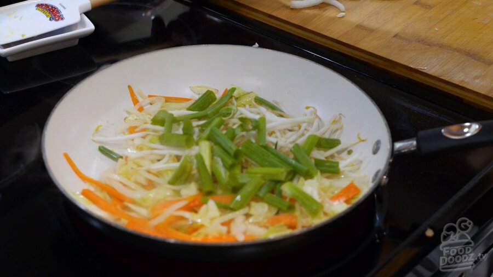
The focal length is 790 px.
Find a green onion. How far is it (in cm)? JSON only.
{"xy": [262, 156], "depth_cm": 58.7}
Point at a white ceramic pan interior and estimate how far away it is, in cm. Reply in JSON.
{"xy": [217, 75], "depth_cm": 72.5}
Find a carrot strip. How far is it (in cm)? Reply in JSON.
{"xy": [96, 182], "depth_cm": 59.2}
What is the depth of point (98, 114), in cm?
67.8
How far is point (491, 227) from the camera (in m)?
0.605
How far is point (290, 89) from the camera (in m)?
0.707
